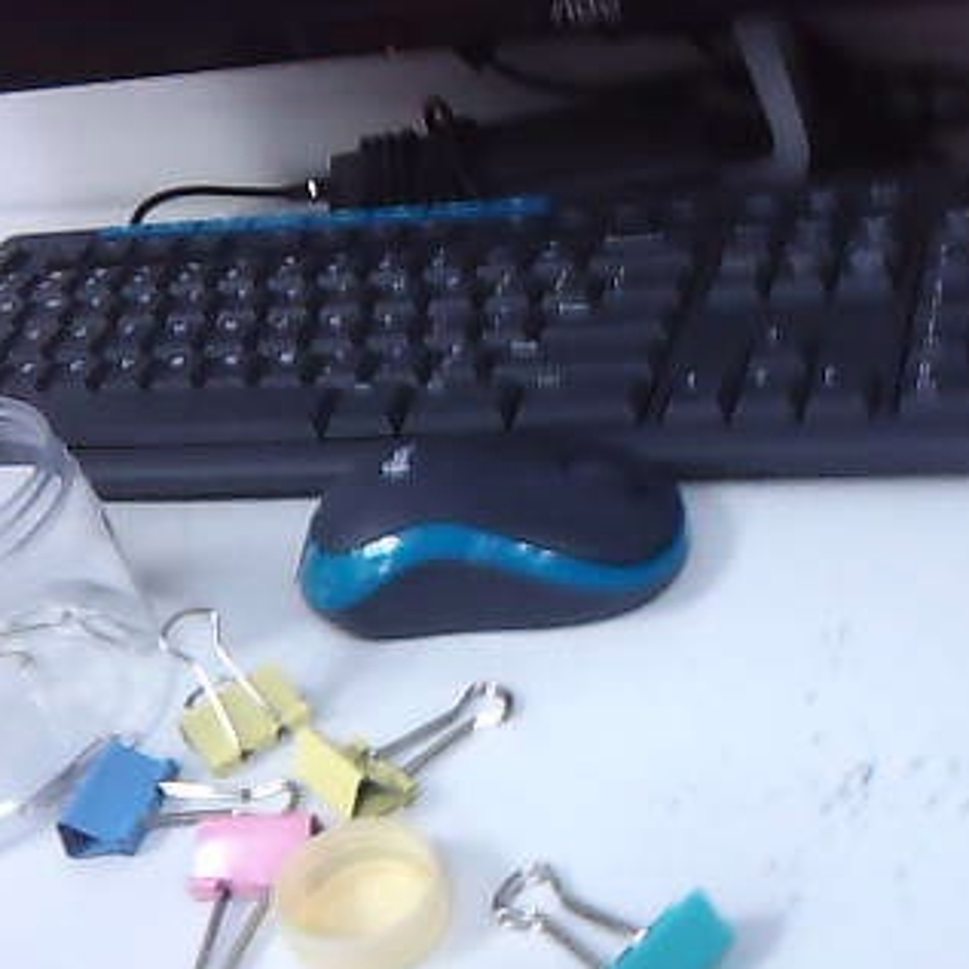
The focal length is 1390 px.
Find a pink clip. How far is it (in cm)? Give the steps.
Location: (239, 848)
Opposite edges: (253, 817), (253, 897)
Size in the image = 897 - 817 = 80 px
True size ~ 1.6 cm
Distance from the camera = focal length * true size / size in the image = 1390 * 1.6 / 80 = 27.8 cm
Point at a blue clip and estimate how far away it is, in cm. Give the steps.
Location: (129, 793)
Opposite edges: (69, 801), (295, 785)
Size in the image = sqrt((295 - 69)**2 + (801 - 785)**2) = 227 px
True size ~ 4.9 cm
Distance from the camera = focal length * true size / size in the image = 1390 * 4.9 / 227 = 30.0 cm
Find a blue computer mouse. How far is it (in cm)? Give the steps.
Location: (444, 533)
Opposite edges: (307, 546), (682, 518)
Size in the image = sqrt((682 - 307)**2 + (546 - 518)**2) = 376 px
True size ~ 9.1 cm
Distance from the camera = focal length * true size / size in the image = 1390 * 9.1 / 376 = 33.6 cm
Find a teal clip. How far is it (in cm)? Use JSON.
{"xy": [667, 955], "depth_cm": 23.8}
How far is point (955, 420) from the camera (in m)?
0.349
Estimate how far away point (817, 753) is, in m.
0.287
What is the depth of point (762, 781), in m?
0.283
